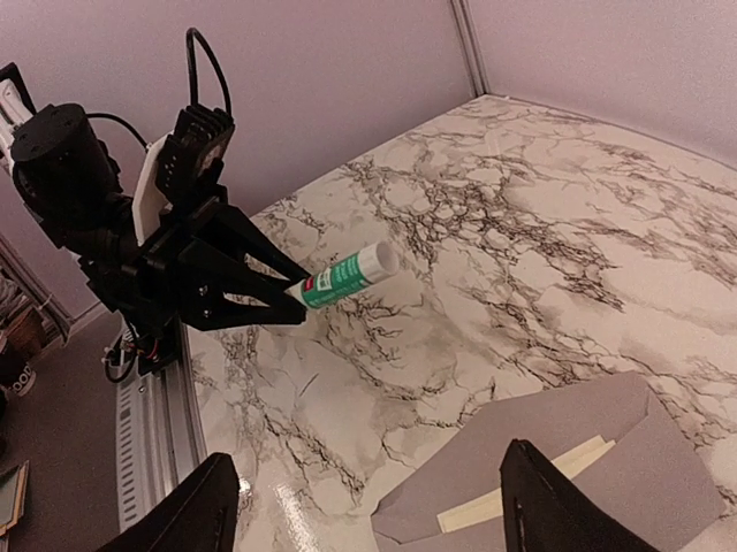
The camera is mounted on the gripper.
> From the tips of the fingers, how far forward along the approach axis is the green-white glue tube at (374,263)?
In the gripper's forward direction, the gap from the tips to the green-white glue tube measures 11.7 cm.
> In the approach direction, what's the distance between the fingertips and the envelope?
The forward offset of the envelope from the gripper's fingertips along the gripper's pointing direction is 4.5 cm.
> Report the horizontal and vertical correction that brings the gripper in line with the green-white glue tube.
Aiming the tool tip at the green-white glue tube without moving forward requires 0.7 cm to the right and 0.6 cm up.
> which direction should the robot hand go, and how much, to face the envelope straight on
The lateral and vertical move bringing the gripper in line with the envelope is 19.2 cm to the right and 11.8 cm down.
